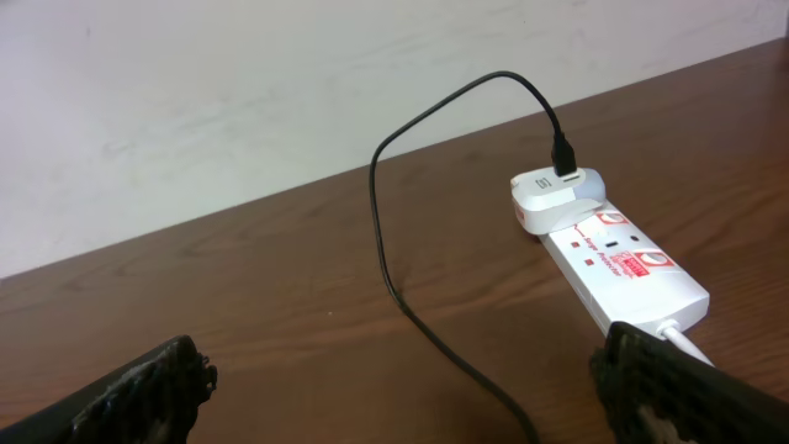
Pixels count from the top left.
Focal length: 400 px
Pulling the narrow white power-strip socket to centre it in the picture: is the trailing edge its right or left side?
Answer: right
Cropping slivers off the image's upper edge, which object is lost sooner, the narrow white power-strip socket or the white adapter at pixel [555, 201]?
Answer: the white adapter
